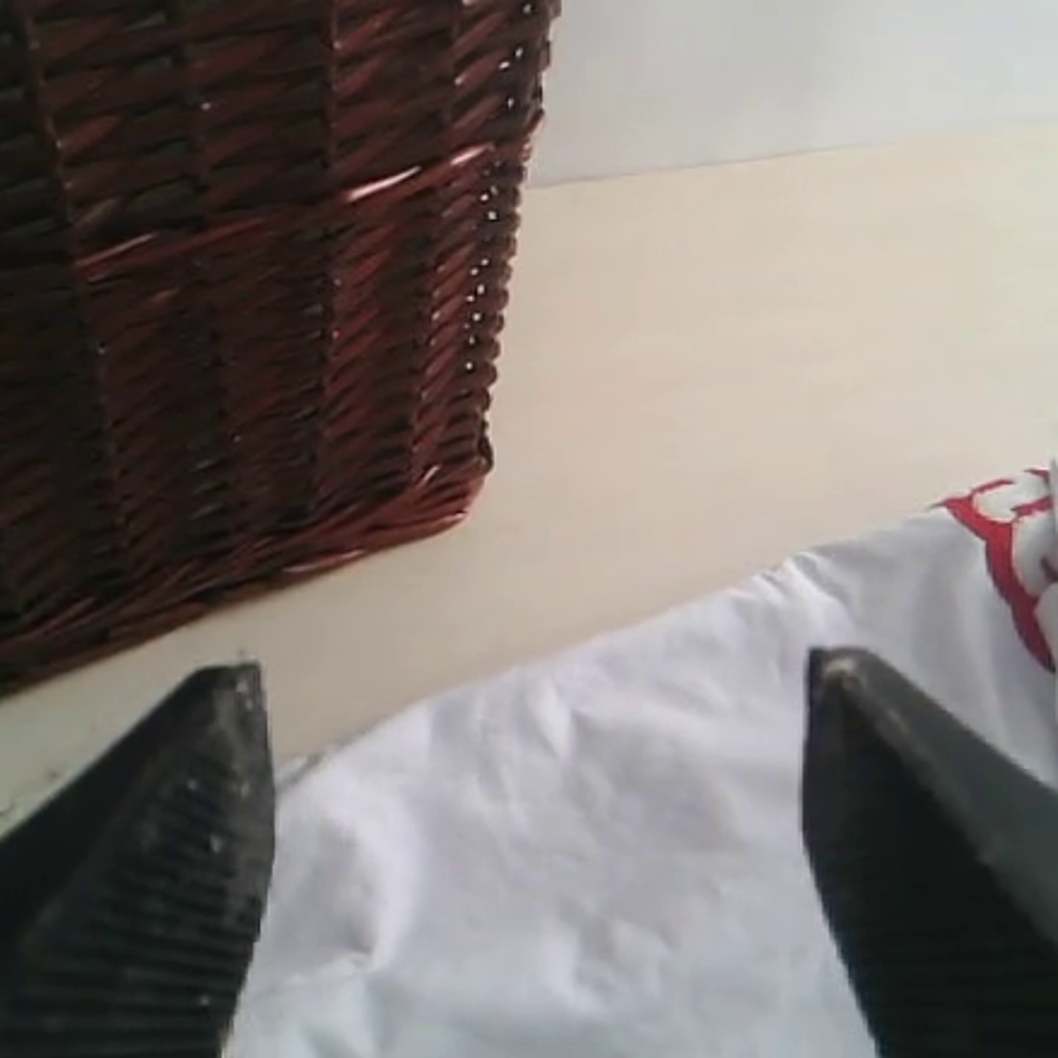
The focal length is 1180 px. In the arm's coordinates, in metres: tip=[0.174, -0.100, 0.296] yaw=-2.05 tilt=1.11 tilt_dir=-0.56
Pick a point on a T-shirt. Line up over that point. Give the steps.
T-shirt: pixel (596, 842)
Spot straight below the gripper: below the picture
Error right in the picture ≈ 0.079 m
Error up in the picture ≈ 0.131 m
Picture right, in the arm's axes = (cos(yaw), sin(yaw)) = (cos(-2.05), sin(-2.05)) = (-0.461, -0.887)
Picture up, in the arm's axes = (-sin(yaw), cos(yaw)) = (0.887, -0.461)
Move = error right × picture right + error up × picture up = 0.079 × (-0.461, -0.887) + 0.131 × (0.887, -0.461) = (0.080, -0.130) m
Target = tip + move = (0.174, -0.100) + (0.080, -0.130) = (0.254, -0.230) m
Distance to move = √(0.080² + (-0.130)²) = 0.153 m
Lined up already (within 0.02 m)? 0.153 ≥ 0.02, so no
